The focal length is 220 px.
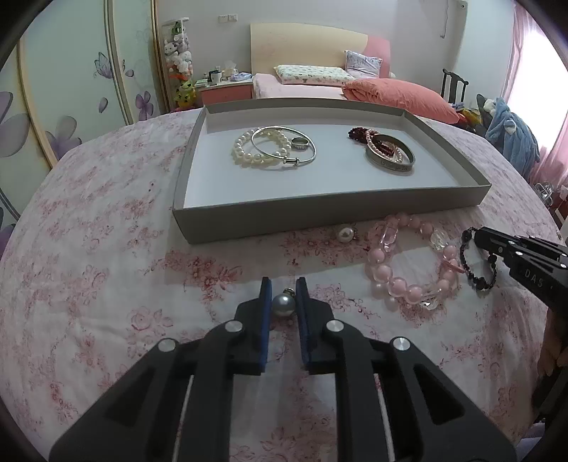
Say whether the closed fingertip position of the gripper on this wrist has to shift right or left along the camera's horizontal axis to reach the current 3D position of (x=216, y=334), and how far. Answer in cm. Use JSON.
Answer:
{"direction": "left", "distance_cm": 2.4}

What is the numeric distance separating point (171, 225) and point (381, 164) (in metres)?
0.218

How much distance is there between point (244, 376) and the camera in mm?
95

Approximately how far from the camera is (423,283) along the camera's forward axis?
0.427ft

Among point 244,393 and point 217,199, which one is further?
point 217,199

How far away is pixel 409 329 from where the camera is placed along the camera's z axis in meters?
0.110

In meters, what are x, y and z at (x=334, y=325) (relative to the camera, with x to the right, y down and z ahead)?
(0.019, 0.036, 0.076)

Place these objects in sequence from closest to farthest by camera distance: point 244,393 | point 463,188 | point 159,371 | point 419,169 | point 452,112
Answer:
point 159,371
point 244,393
point 463,188
point 419,169
point 452,112

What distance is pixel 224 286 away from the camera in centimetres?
12.8

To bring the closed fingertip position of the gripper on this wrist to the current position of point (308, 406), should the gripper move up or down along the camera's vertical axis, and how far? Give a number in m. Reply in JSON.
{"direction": "down", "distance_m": 0.055}

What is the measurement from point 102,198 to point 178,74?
1.973 meters

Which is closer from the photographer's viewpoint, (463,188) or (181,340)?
(181,340)

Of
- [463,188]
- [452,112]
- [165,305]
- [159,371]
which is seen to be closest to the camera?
[159,371]

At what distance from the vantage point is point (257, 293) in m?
0.127

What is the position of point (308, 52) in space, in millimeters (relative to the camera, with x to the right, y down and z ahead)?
(243, -1715, 1556)

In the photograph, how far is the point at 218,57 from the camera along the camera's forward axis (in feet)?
4.926

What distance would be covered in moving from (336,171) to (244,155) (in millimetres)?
91

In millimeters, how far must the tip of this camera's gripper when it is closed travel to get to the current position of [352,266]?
49

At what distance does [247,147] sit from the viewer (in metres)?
0.223

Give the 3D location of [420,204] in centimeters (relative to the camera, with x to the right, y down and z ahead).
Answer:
(11.8, -2.3, 16.0)

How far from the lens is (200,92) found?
148.3cm

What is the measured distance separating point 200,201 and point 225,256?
0.196 ft

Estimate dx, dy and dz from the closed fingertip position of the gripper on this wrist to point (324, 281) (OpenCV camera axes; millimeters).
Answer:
(26, -4, 3)

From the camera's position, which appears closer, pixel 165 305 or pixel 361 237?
pixel 165 305

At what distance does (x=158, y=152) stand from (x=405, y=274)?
29.5 cm

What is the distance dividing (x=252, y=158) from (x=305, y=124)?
117 millimetres

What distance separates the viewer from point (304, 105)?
271 mm
